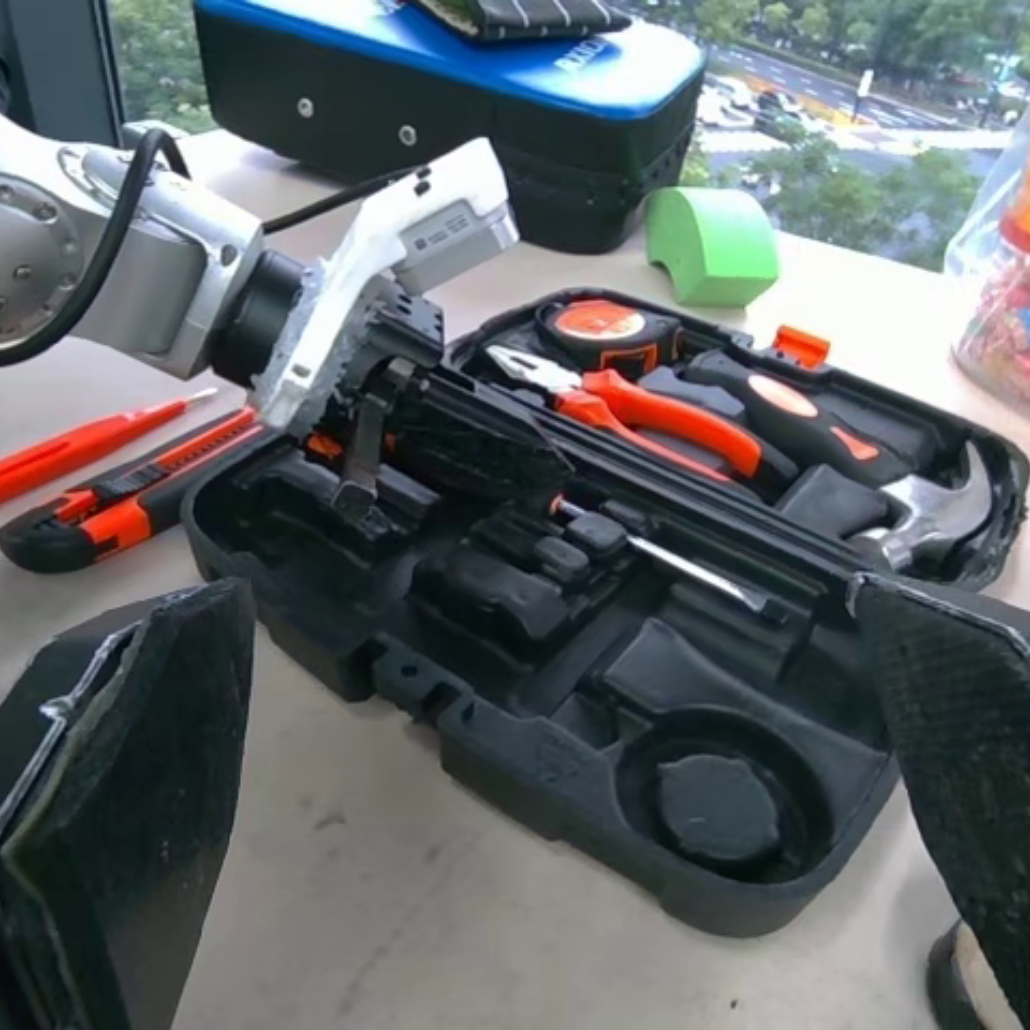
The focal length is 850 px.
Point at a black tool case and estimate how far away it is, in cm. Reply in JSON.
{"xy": [550, 116], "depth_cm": 49.9}
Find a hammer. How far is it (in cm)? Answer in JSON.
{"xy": [940, 516], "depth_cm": 32.8}
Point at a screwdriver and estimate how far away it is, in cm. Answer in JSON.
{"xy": [67, 451], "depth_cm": 34.4}
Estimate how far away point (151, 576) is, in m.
0.31
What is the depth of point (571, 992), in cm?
20.5
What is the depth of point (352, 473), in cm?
27.8
